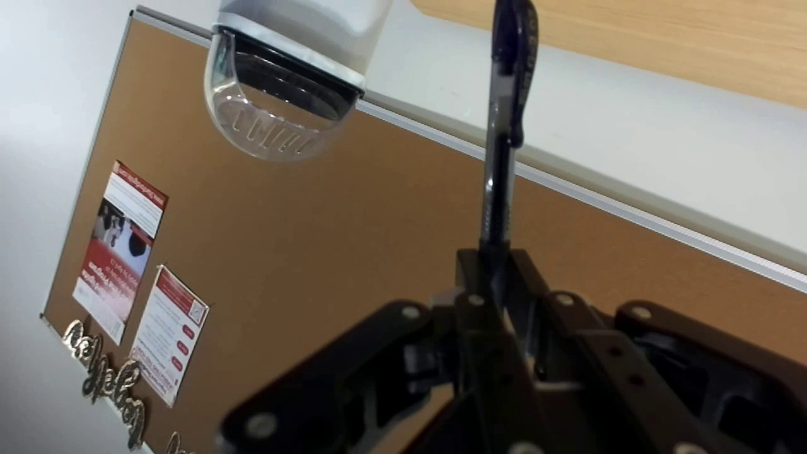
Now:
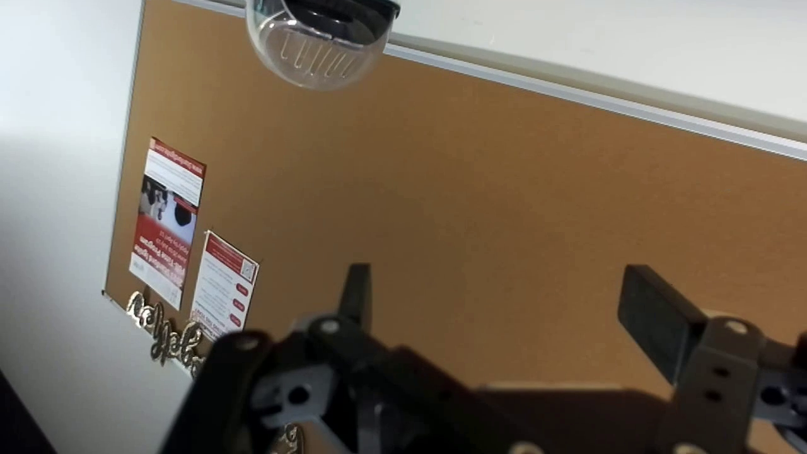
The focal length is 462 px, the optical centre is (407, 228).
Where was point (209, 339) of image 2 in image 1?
[147, 381]
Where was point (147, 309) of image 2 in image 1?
[86, 340]
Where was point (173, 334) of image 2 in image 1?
[109, 371]
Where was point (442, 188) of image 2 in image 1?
[404, 253]
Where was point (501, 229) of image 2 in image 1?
hidden
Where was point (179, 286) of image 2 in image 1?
[123, 320]
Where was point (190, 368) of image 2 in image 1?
[122, 410]
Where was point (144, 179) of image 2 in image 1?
[102, 202]
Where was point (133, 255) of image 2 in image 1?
[80, 280]
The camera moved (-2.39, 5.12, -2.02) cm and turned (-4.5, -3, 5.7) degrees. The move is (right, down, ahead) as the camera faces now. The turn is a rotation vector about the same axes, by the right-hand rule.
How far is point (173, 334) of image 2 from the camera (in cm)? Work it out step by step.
Match in image 1: (109, 371)
Lens distortion: small
Without the rotation = (109, 371) rotated by (4.5, 3, -5.7) degrees = (161, 354)
Shift in y = 354 - 334 = 20 px
Pixels from centre = 354 - 228 = 126 px
Depth = (focal length × move down - pixels from centre × move ahead) / shift = (462 × 5.12 - 126 × (-2.02)) / 20 = (2365.44 - (-254.52)) / 20 = 2619.96 / 20 = 131.0 cm
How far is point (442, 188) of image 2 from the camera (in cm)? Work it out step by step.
Match in image 1: (404, 253)
Lens distortion: small
Without the rotation = (404, 253) rotated by (4.5, 3, -5.7) degrees = (429, 216)
Shift in y = 216 - 188 = 28 px
Pixels from centre = 216 - 228 = -12 px
Depth = (focal length × move down - pixels from centre × move ahead) / shift = (462 × 5.12 - (-12) × (-2.02)) / 28 = (2365.44 - 24.24) / 28 = 2341.2 / 28 = 83.6 cm
